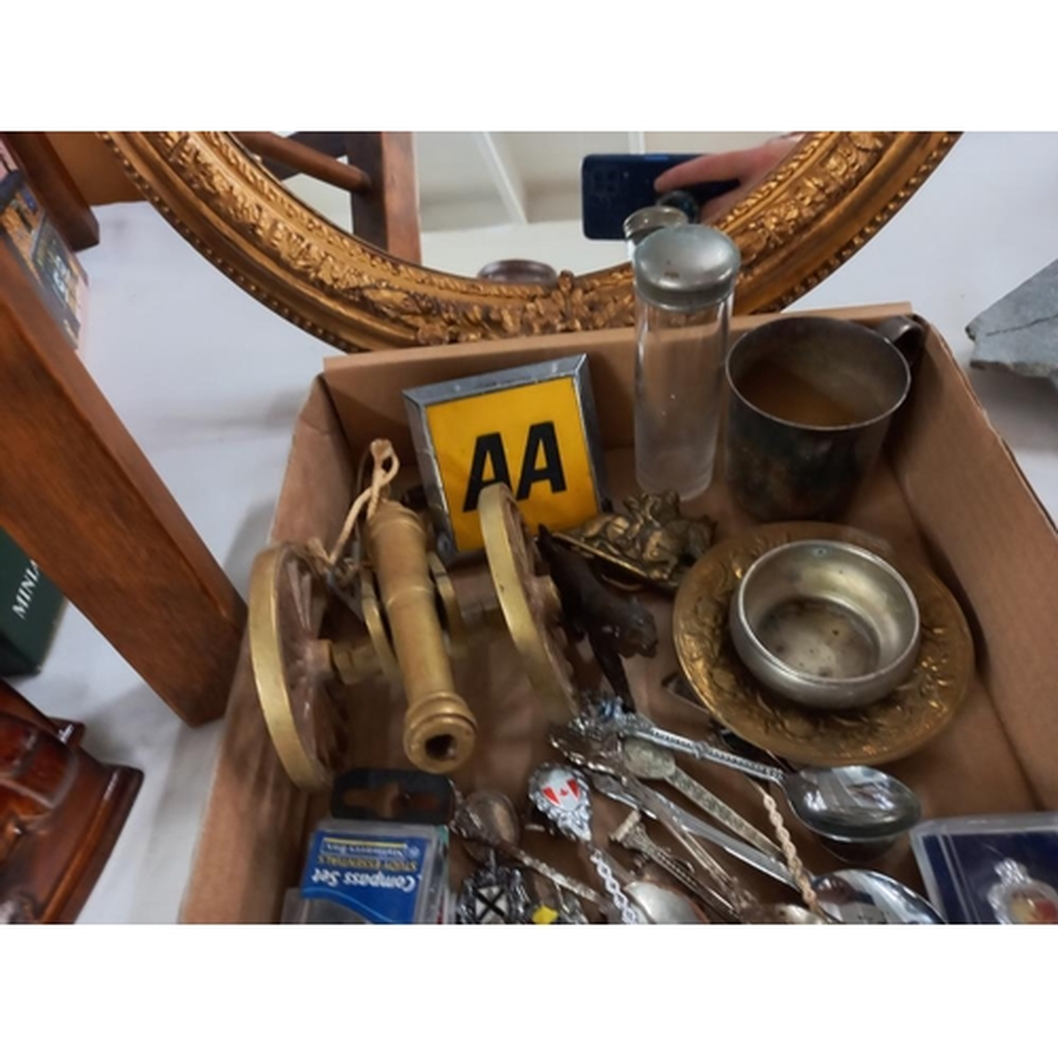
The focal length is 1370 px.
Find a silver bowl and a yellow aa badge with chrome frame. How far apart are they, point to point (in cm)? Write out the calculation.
Silver bowl: pixel (826, 625), depth ≈ 64.2 cm
Yellow aa badge with chrome frame: pixel (508, 447), depth ≈ 66.1 cm
Gap in the image plane ≈ 17.1 cm
Depth gap = 66.1 - 64.2 = 1.9 cm
Straight-line distance = √(gap in the image plane² + depth gap²) = √(17.1² + 1.9²) = 17.2 cm
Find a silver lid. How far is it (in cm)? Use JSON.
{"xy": [686, 267], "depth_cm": 60.0}
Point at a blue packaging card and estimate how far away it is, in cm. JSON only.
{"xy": [369, 874], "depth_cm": 54.7}
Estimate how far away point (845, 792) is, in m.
0.579
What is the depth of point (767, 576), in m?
0.640
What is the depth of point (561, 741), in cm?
60.6
